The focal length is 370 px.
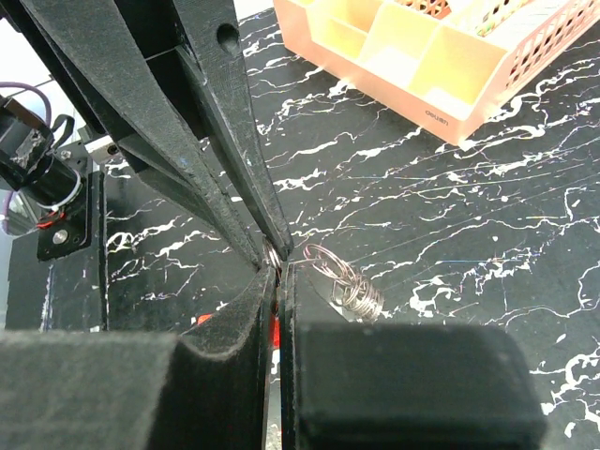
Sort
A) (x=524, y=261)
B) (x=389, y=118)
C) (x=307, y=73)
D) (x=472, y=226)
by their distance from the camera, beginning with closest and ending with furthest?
(x=524, y=261), (x=472, y=226), (x=389, y=118), (x=307, y=73)

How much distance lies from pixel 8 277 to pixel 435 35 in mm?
585

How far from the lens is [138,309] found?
401 mm

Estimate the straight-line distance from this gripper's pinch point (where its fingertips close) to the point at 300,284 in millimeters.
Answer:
35

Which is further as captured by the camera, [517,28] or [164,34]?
[517,28]

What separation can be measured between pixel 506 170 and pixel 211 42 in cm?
37.4

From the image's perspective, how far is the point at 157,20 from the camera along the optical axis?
11.6cm

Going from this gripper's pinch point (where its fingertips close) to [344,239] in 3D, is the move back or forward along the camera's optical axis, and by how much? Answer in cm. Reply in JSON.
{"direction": "forward", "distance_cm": 24.3}

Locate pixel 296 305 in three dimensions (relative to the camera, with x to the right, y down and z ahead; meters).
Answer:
(-0.001, 0.020, 0.097)

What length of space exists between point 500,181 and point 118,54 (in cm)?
38.8

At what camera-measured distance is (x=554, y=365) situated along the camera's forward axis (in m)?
0.30

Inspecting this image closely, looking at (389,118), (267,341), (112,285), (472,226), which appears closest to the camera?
(267,341)

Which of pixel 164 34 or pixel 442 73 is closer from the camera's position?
pixel 164 34

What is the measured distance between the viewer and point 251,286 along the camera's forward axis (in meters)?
0.12

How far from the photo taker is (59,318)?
0.42 m

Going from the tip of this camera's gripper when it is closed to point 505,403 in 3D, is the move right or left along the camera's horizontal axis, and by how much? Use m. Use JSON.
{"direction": "right", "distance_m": 0.025}

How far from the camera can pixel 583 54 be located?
0.45 metres

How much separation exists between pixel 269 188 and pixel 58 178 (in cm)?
44.4

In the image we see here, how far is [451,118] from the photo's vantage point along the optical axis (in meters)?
0.40

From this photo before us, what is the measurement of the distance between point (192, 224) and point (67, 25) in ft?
1.16

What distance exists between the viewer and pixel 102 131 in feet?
0.53

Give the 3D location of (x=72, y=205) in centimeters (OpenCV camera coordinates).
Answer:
(-30.6, -3.0, 49.1)

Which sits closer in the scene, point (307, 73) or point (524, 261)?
point (524, 261)

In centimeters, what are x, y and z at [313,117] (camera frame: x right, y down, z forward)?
(1.7, -14.7, 49.1)

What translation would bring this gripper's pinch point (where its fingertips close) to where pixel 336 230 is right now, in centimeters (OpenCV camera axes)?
(4.6, -1.5, 25.1)

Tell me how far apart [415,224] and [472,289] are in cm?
8.5

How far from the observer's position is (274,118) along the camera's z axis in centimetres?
50.5
